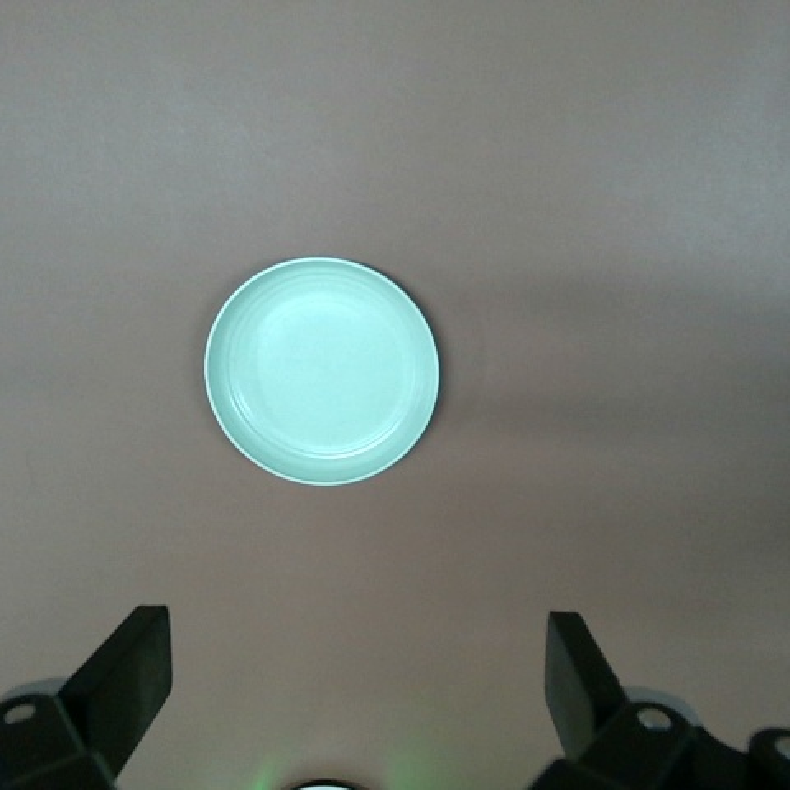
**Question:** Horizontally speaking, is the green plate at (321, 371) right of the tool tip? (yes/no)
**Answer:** No.

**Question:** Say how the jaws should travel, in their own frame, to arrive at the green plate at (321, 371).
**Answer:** Left: 0.059 m, up: 0.054 m and forward: 0.404 m.

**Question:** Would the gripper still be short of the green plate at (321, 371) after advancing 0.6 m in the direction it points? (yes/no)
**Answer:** No.

